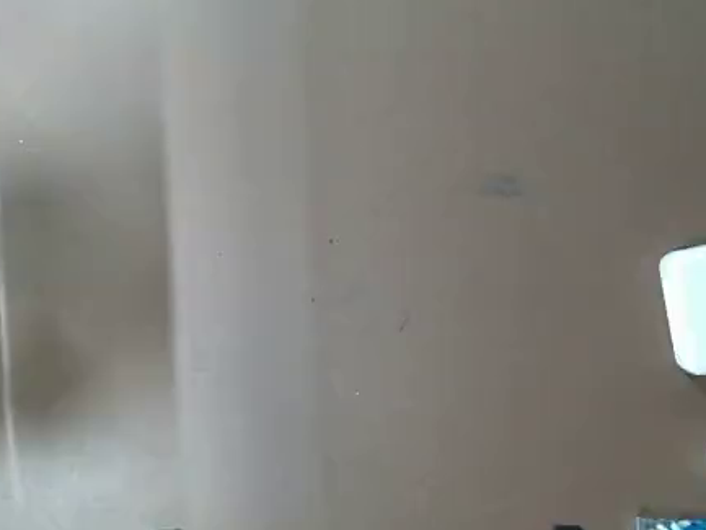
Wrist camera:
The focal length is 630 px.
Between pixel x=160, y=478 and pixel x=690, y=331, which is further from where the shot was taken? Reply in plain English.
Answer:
Pixel x=160, y=478 is farther.
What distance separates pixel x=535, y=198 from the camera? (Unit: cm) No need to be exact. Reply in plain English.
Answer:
Estimated at 56 cm.
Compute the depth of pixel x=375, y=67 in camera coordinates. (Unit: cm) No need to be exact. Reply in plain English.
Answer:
It's 57 cm away.
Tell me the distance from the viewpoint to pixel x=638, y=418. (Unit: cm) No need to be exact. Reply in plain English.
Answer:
54 cm or so.
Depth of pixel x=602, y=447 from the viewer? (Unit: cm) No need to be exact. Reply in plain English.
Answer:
That's 55 cm.
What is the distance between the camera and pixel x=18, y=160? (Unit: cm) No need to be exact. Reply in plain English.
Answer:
Pixel x=18, y=160 sits about 62 cm away.
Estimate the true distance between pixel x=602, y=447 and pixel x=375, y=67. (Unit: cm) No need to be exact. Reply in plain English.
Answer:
~40 cm
